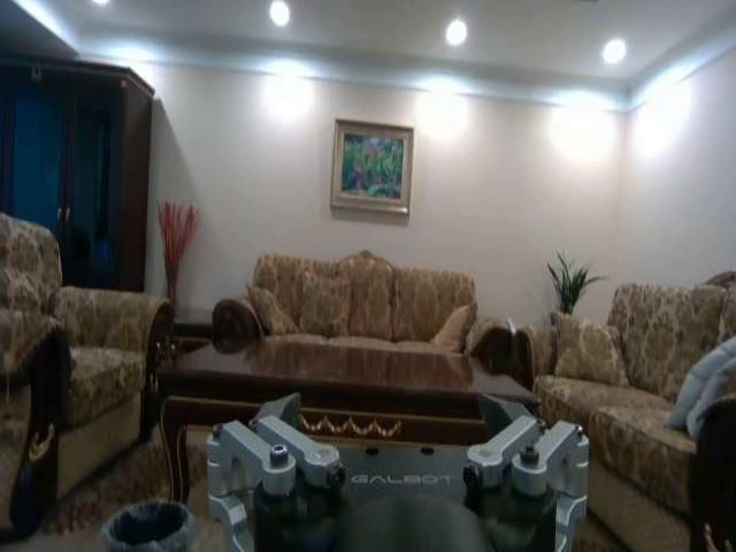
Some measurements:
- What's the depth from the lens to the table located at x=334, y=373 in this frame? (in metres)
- 1.798 m, roughly.
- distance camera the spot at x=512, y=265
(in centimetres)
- I'd say 373.3 cm.
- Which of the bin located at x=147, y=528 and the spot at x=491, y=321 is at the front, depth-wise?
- Looks like the bin located at x=147, y=528.
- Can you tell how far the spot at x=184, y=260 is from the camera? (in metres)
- Somewhere near 3.607 m.
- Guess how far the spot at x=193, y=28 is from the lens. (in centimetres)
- It's 348.6 cm away.
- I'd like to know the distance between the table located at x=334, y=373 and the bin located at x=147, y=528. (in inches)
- Just about 33.9 in.
